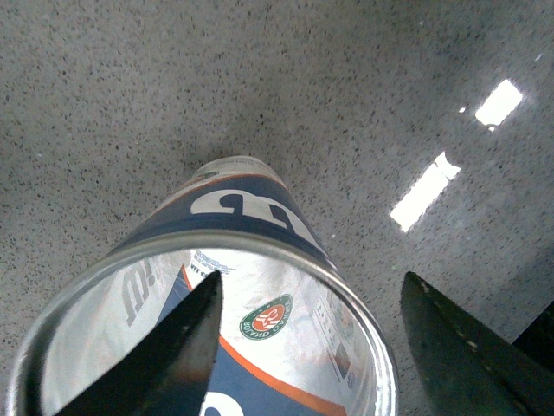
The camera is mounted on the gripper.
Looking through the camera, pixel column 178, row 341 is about 0.070 meters away.
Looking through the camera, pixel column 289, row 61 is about 0.252 meters away.
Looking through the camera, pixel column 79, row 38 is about 0.235 meters away.
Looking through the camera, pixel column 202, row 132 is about 0.257 meters away.
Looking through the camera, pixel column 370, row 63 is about 0.260 meters away.
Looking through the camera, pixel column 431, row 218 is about 0.297 meters away.
